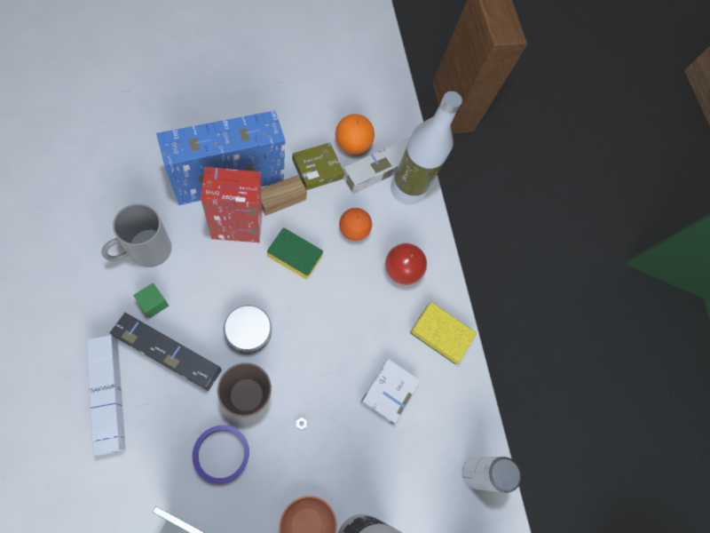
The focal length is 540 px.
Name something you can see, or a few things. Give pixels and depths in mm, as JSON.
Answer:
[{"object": "box", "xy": [223, 151], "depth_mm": 929}, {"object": "can", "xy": [248, 329], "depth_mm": 951}, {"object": "bottle", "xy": [425, 153], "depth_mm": 945}]

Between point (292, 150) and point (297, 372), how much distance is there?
462mm

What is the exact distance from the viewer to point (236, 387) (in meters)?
0.944

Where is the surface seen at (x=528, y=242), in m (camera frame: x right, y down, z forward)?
(0.674, -0.091, 2.086)

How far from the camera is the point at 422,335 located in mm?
1000

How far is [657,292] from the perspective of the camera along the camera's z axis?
2.095 m

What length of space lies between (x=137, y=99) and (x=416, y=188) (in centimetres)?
60.7

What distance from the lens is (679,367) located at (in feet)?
6.562

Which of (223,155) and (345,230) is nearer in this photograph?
(223,155)

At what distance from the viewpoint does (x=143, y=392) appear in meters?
0.923

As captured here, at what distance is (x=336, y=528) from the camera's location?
0.860m

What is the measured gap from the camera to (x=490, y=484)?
32.91 inches

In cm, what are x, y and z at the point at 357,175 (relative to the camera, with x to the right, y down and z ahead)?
(0.4, -18.4, 108.6)

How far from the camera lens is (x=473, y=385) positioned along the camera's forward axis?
1.012 m

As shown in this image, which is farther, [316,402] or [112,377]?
[316,402]

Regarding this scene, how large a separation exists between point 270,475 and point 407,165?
60.2 cm

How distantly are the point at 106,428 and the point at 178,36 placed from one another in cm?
82.9

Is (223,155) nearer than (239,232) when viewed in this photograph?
Yes
